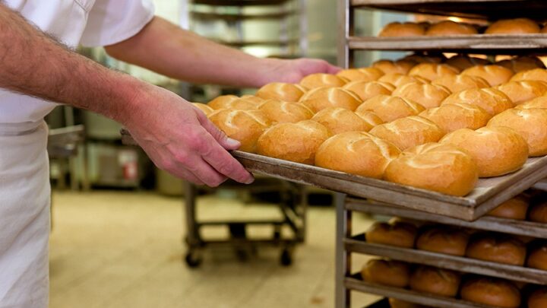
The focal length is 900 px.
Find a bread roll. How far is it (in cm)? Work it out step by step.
Pixel: (434, 169)
Edges: (388, 165), (478, 173)
Size in the image = √((478 - 388)² + (173 - 165)²) = 90 px
Physical size ≈ 10.0 cm
Distance = focal length × physical size / size in the image = 900 × 10.0 / 90 = 100.0 cm
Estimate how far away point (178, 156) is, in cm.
111.9
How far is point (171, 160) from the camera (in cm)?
114.2
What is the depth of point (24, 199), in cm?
127.2
